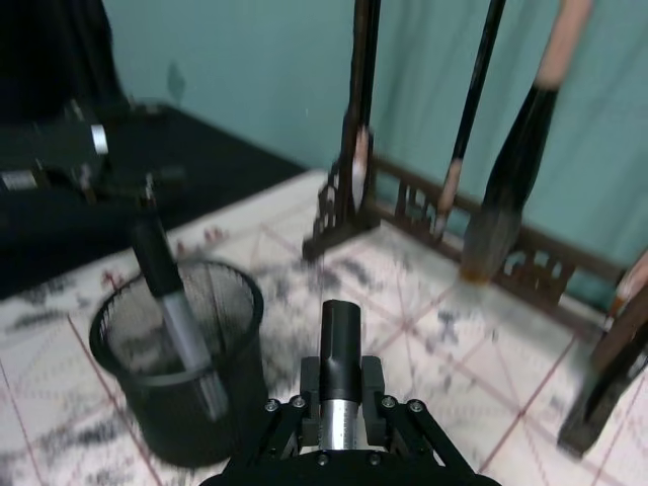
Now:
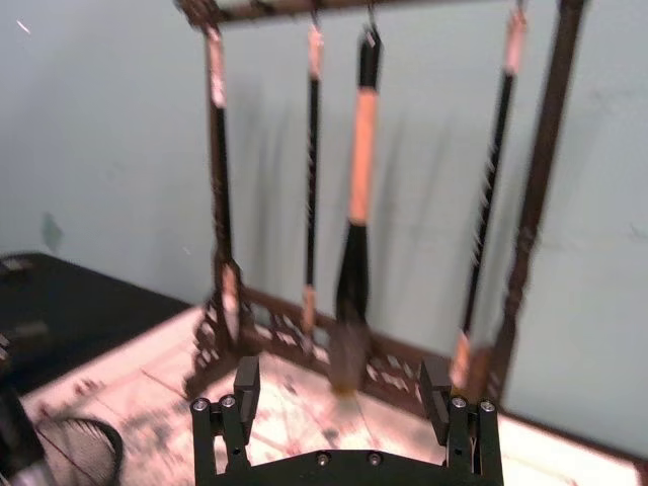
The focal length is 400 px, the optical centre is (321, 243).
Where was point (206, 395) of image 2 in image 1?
[323, 259]
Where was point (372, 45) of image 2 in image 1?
out of view
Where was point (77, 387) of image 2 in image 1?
[206, 232]
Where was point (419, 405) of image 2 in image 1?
[557, 307]
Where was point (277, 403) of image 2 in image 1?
[392, 277]
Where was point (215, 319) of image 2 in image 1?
[337, 185]
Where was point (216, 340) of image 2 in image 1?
[335, 207]
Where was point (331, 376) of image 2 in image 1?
[465, 262]
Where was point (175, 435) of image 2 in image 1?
[294, 290]
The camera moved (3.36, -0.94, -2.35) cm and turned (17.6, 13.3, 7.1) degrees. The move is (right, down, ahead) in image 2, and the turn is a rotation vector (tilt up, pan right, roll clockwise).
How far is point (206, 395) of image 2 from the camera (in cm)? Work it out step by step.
Match in image 1: (323, 259)
Lens distortion: small
Without the rotation = (323, 259) rotated by (-17.6, -13.3, -7.1) degrees = (235, 396)
Shift in x = 235 - 206 = 29 px
Pixels from centre = 235 - 321 = -86 px
Depth = (focal length * move right - pixels from centre * move ahead) / shift = (400 * 3.36 - (-86) * (-2.35)) / 29 = (1344 - 202.1) / 29 = 1141.9 / 29 = 39.4 cm
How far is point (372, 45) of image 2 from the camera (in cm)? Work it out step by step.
Match in image 1: out of view, so can't triangulate
Estimated depth ~ 23.4 cm
